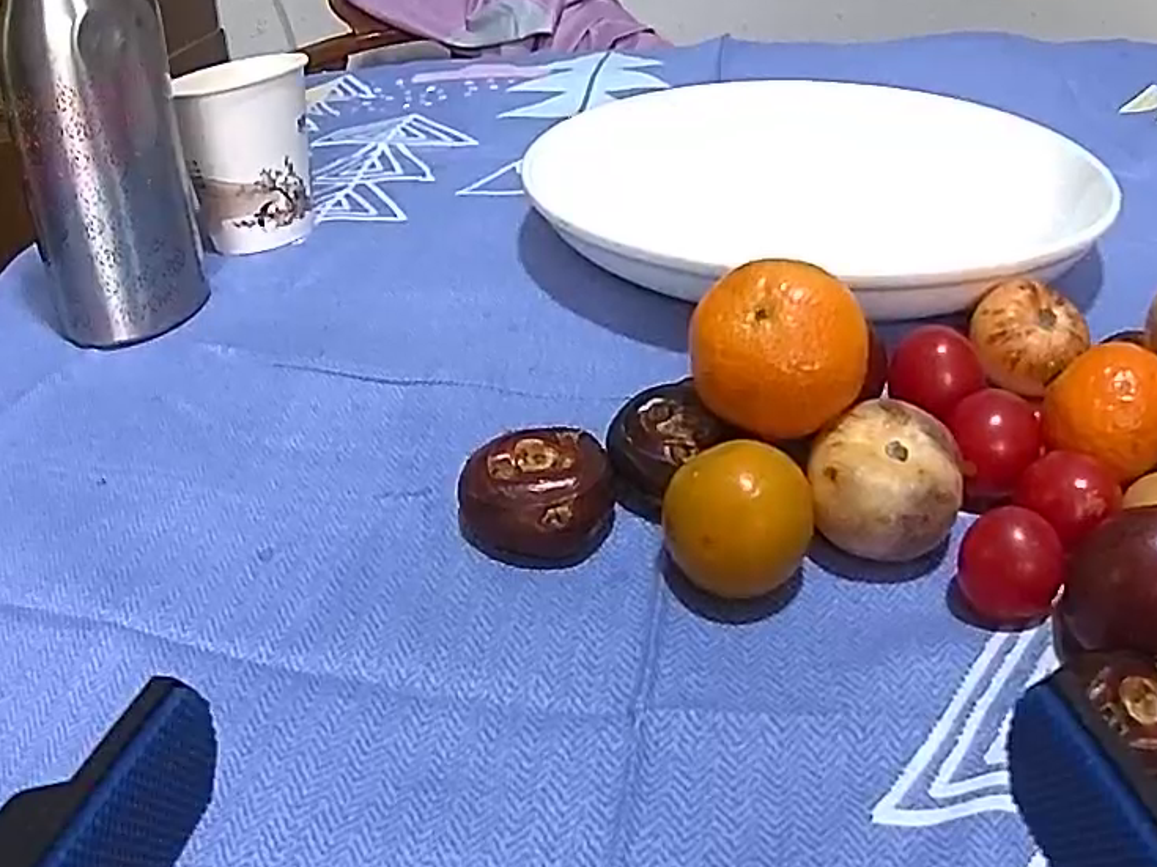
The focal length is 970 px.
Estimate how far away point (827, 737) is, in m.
0.20
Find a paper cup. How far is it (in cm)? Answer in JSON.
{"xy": [243, 117], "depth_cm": 39.4}
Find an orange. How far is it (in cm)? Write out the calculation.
Location: (776, 329)
Opposite edges: (691, 350), (869, 350)
Size in the image = 869 - 691 = 178 px
Actual size ~ 4.6 cm
Depth = focal length * actual size / size in the image = 970 * 4.6 / 178 = 25.1 cm
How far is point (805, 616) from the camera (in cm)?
22.9
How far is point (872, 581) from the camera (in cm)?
23.7
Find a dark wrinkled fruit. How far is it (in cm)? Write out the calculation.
Location: (540, 485)
Opposite edges: (458, 494), (613, 494)
Size in the image = 613 - 458 = 155 px
Actual size ~ 4.0 cm
Depth = focal length * actual size / size in the image = 970 * 4.0 / 155 = 25.0 cm
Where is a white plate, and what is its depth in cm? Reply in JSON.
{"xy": [916, 194], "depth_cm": 43.3}
